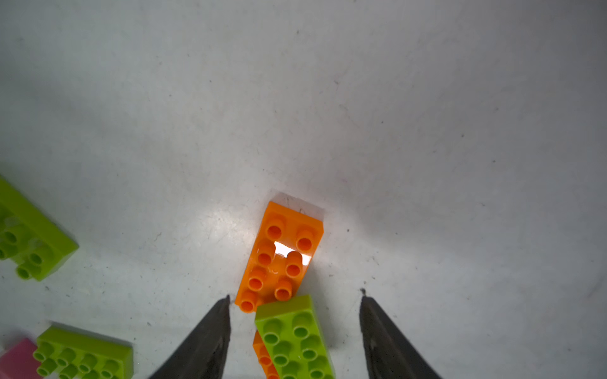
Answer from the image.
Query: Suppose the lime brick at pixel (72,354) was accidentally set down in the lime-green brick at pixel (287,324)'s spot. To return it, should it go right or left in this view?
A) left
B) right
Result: A
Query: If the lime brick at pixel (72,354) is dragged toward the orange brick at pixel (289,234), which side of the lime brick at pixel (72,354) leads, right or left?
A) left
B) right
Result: B
